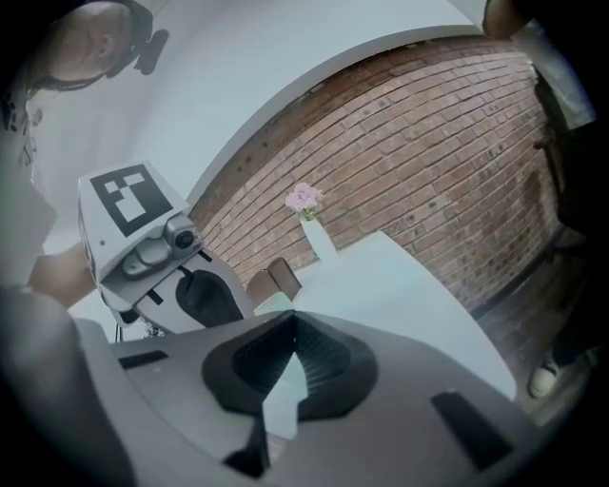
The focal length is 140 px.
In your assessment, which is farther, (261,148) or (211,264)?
(261,148)

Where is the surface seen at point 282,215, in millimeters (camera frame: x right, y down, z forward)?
(-79, -127, 651)

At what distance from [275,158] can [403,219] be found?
1.974 ft

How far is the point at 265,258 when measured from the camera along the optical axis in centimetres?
73.8

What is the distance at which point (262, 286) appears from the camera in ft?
1.243

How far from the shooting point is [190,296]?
11.9 cm

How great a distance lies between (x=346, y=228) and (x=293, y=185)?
292 mm

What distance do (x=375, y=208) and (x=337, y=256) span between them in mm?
239

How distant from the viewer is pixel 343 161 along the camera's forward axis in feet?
1.660

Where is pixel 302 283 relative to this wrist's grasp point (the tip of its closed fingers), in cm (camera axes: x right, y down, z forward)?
(1.7, 8.7, 37.4)

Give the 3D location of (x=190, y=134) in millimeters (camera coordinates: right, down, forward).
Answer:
(-584, -586, 551)

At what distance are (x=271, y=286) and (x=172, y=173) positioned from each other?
0.937 metres

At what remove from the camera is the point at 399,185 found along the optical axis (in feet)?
1.505

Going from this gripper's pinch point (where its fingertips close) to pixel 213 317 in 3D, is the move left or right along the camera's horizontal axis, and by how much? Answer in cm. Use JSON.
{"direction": "left", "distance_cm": 8.1}

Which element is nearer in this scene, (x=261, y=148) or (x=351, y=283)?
(x=351, y=283)

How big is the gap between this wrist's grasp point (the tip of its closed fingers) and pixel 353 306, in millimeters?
161

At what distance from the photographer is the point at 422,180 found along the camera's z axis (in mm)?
421

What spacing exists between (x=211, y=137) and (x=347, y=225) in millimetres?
738

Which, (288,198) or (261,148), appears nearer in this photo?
(288,198)

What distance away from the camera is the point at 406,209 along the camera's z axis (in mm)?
469

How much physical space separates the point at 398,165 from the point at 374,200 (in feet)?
0.538

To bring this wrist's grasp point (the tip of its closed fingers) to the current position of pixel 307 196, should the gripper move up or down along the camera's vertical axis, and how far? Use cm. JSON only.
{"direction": "up", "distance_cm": 21.0}

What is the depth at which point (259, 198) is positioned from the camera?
2.195ft

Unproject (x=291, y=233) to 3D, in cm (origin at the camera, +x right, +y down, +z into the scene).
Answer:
(-3.5, -4.4, 65.6)

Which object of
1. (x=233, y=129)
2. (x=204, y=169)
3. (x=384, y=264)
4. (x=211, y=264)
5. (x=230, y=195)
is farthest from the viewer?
(x=230, y=195)

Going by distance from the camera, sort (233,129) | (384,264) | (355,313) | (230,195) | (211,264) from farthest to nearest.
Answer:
(230,195), (233,129), (384,264), (355,313), (211,264)

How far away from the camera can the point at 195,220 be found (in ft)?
2.860
